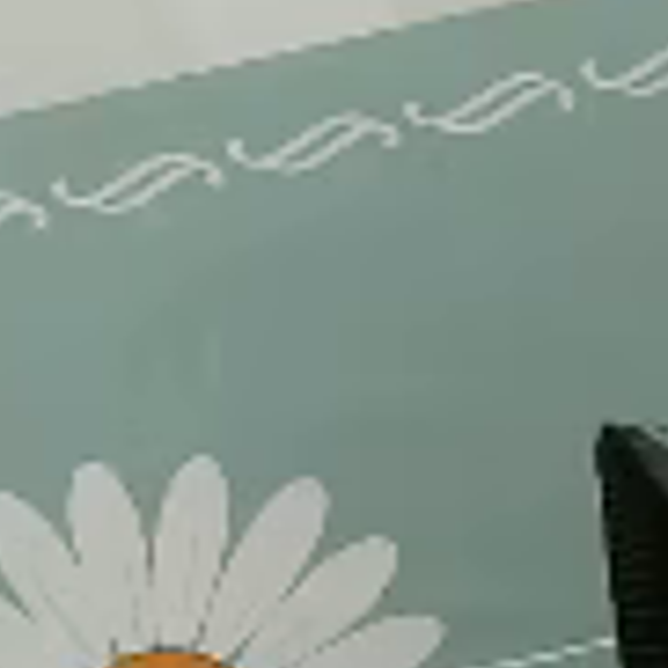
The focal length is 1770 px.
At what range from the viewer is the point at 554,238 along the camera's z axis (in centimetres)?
34.6

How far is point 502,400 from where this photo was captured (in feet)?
1.161

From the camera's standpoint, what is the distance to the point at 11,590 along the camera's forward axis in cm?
35.7

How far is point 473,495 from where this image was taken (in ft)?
1.176

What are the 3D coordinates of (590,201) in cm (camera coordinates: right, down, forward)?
(5.0, -2.6, 34.5)

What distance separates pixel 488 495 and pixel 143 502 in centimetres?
6.9

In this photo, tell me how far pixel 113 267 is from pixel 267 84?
0.047 metres

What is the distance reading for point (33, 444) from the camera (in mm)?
350

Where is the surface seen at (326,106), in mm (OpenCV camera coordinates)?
(-1, -44, 336)

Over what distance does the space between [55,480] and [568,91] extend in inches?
4.99

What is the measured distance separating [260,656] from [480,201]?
4.08 inches

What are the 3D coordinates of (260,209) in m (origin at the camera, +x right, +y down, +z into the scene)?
(-0.014, -0.024, 0.341)

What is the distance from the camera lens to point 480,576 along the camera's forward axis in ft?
1.191

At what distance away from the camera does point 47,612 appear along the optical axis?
359 mm

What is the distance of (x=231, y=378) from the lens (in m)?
0.349

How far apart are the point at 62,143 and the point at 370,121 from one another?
59mm

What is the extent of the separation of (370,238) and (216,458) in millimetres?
54

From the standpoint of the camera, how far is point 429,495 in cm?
35.8
